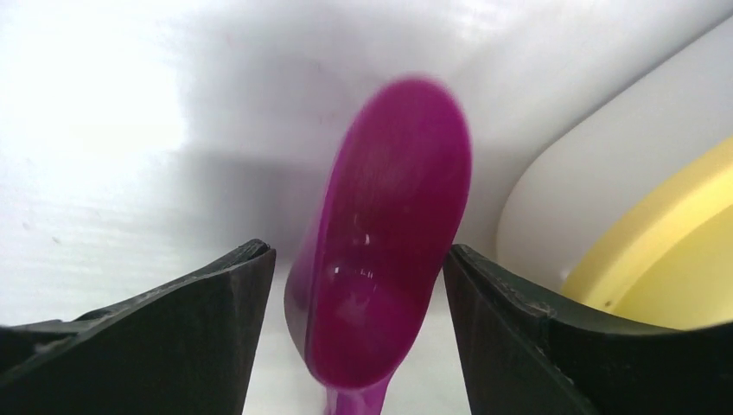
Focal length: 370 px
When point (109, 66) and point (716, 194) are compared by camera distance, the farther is point (109, 66).
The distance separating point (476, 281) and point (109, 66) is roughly 13.2 centimeters.
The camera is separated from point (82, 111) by 12.2 centimeters.
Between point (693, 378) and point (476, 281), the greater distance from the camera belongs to point (476, 281).
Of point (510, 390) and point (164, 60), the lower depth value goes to point (510, 390).
